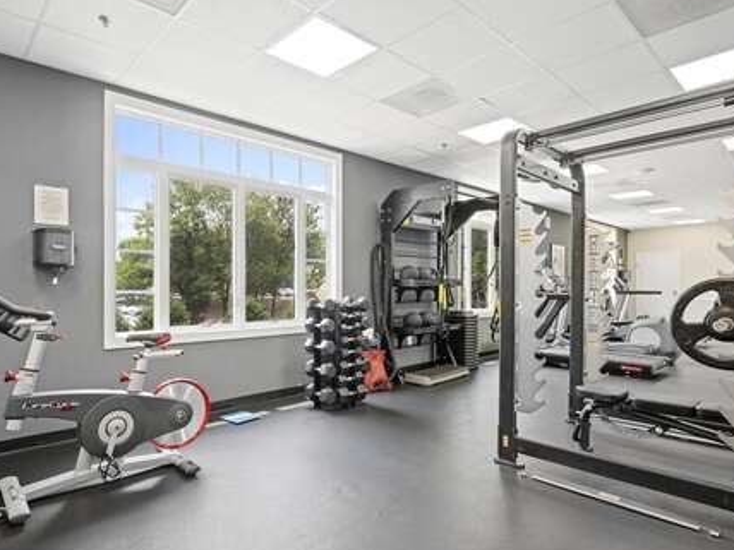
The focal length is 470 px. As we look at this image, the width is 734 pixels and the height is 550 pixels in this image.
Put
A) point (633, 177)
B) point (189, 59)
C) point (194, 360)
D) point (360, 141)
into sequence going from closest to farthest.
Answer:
point (189, 59) < point (194, 360) < point (360, 141) < point (633, 177)

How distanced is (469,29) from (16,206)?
3.61 metres

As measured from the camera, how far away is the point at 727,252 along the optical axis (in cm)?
262

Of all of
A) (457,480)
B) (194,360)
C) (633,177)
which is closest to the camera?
(457,480)

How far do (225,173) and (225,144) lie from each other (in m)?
0.32

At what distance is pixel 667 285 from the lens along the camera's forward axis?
13.8 metres

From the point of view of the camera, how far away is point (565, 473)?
3213 millimetres

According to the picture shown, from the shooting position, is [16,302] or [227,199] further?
[227,199]

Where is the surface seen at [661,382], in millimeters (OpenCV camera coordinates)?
(3666, 1385, 6115)

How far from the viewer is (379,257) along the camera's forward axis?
638 cm

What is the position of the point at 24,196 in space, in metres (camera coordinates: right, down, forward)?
(-2.68, -0.61, 3.46)

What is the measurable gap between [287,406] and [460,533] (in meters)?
2.80

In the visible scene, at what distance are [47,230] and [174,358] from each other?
1.56m

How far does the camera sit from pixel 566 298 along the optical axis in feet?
16.4

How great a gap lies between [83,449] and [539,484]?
290 cm

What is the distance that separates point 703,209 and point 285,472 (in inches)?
443

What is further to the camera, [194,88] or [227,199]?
[227,199]

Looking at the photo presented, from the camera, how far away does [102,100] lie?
12.9ft

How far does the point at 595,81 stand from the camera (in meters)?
4.34

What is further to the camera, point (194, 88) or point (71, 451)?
point (194, 88)

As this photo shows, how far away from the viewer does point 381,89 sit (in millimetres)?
4361

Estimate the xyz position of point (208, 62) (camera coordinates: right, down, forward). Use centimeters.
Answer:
(-129, -169, 373)

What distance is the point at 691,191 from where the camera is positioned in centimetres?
877
